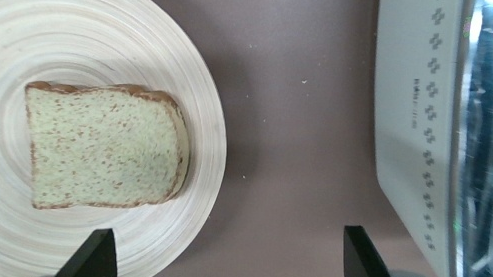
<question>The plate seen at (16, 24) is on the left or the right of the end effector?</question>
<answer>Left</answer>
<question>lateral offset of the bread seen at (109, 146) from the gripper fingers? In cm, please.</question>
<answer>11.9 centimetres left</answer>
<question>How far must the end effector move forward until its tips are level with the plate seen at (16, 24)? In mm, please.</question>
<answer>About 195 millimetres</answer>
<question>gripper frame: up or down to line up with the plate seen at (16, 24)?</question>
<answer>Up</answer>
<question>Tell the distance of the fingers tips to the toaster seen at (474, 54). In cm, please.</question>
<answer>About 13.5 centimetres</answer>
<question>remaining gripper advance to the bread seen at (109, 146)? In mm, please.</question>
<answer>About 185 millimetres</answer>
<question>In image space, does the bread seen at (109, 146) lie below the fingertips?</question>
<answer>No</answer>
